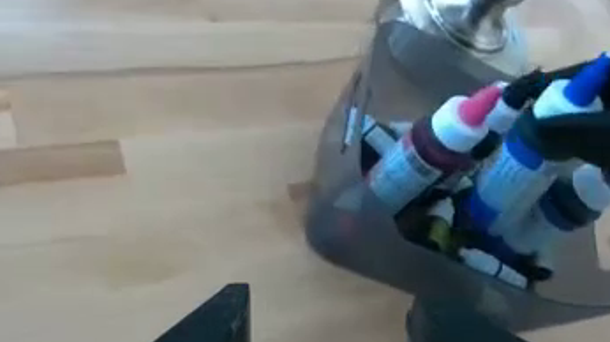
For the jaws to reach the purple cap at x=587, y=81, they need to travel 13.2 centimetres to the right, 2.2 centimetres up and 17.3 centimetres forward.
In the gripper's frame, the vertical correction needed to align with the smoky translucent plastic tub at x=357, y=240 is 7.0 centimetres down.
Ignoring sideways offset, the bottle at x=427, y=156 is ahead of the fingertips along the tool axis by 20.8 centimetres.
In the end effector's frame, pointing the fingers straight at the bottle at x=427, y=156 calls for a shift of 6.9 centimetres to the right and 2.2 centimetres down.
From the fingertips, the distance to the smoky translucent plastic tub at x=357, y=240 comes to 21.5 centimetres.
